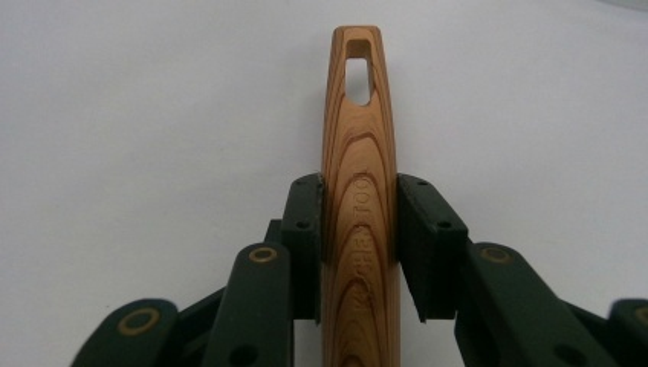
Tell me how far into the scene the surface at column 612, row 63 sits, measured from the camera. 0.137 meters
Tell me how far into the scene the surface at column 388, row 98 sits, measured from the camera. 0.101 meters
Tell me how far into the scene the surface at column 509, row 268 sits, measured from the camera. 0.066 meters
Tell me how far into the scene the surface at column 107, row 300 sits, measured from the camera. 0.116 meters
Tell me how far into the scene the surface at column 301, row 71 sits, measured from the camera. 0.134 meters
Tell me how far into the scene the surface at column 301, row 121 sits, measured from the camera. 0.130 meters
